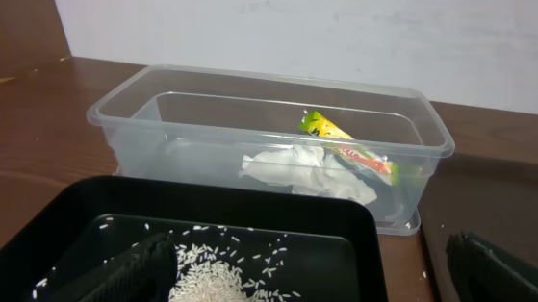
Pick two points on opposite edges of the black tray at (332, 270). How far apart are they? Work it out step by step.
True size ~ 27.3 cm
Opposite edges: (9, 242), (377, 243)
Size in pixels = sqrt((377 - 9)**2 + (243 - 242)**2) = 368 px
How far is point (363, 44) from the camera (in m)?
0.562
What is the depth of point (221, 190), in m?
0.285
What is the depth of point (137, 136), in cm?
26.7
